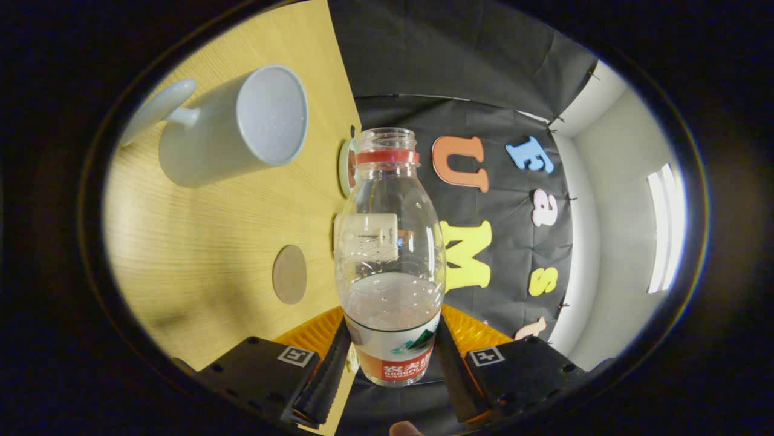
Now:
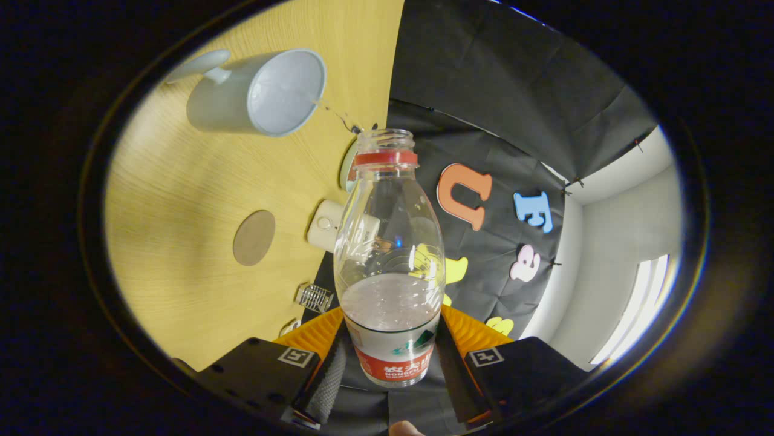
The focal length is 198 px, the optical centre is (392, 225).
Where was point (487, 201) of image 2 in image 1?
[484, 161]
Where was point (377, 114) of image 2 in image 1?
[349, 115]
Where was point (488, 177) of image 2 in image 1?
[476, 139]
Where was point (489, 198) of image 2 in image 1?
[485, 158]
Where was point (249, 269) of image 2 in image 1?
[297, 306]
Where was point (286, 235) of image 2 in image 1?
[317, 260]
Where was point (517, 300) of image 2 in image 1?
[551, 246]
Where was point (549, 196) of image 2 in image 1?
[538, 139]
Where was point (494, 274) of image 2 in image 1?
[519, 227]
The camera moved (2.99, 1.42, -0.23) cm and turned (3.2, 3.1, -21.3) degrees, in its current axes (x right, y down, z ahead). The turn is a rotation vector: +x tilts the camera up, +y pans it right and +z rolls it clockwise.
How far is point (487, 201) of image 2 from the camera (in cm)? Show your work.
Match in image 1: (484, 161)
Lens distortion: too large to triangulate
Estimated depth ≈ 95.1 cm
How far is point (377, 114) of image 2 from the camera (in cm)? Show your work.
Match in image 1: (349, 115)
Lens distortion: too large to triangulate
Estimated depth ≈ 64.0 cm
